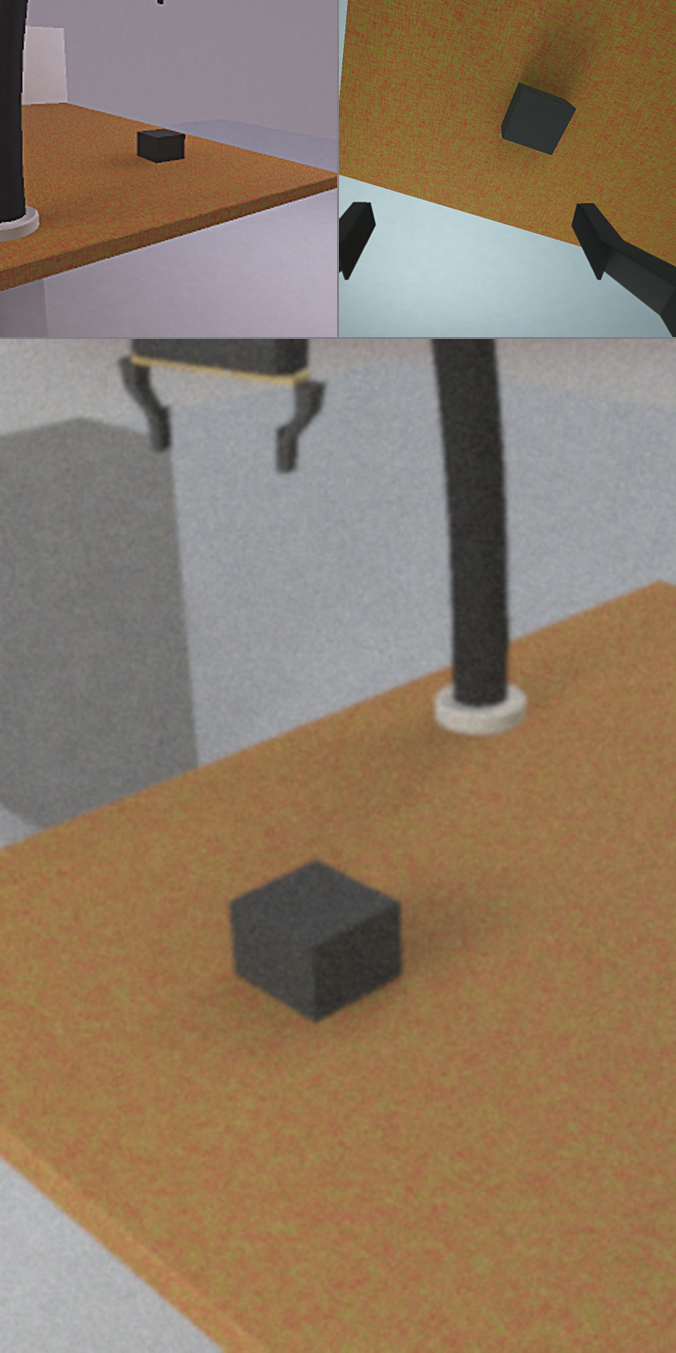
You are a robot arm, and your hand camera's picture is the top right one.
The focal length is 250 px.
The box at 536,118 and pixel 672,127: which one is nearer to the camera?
The box at 536,118 is closer.

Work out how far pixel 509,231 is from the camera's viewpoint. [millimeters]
About 1662 mm.

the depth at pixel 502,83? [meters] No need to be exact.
Depth: 0.43 m.

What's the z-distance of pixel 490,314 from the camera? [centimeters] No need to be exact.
Pixel 490,314 sits about 207 cm away.

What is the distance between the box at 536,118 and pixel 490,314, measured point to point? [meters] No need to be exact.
The distance is about 2.10 m.

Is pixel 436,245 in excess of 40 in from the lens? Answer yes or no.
yes

